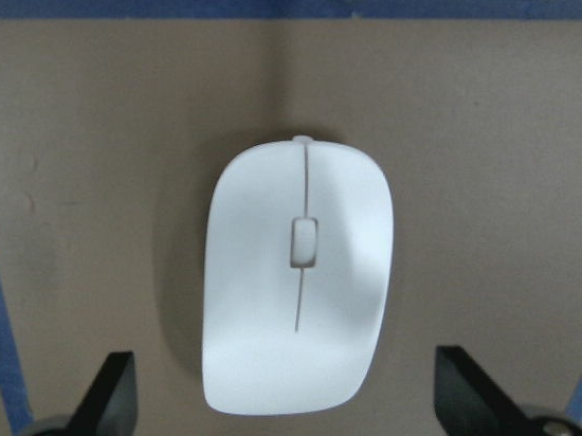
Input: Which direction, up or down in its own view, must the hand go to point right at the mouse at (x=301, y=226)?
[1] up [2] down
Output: [1] up
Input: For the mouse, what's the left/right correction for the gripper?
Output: right 0.4 centimeters
